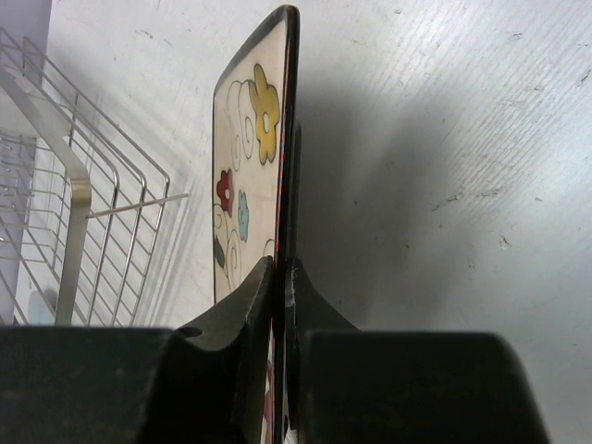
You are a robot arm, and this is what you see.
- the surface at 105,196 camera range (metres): 0.456
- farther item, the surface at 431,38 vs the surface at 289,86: surface at 431,38
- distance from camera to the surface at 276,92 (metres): 0.140
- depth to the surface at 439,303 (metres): 0.216
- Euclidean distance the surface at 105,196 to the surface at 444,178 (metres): 0.411
